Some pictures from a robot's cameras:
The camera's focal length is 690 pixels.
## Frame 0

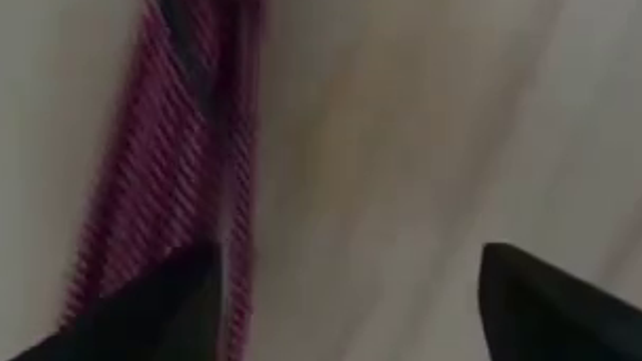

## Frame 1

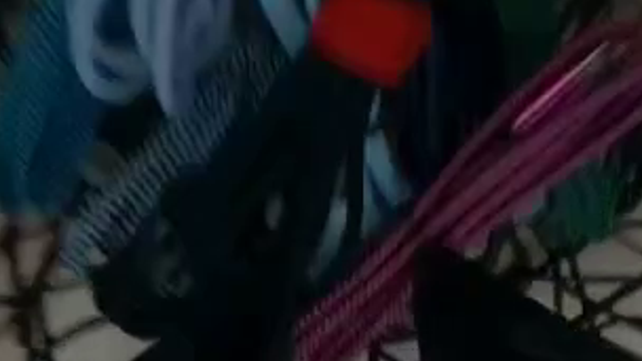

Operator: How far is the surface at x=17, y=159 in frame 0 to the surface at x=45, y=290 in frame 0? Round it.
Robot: 1 in
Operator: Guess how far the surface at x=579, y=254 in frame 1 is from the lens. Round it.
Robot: 10 in
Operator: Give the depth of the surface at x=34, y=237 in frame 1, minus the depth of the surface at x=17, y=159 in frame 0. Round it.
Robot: 4 in
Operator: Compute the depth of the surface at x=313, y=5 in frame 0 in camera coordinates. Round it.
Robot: 4 in
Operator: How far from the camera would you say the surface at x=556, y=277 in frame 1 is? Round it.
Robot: 11 in
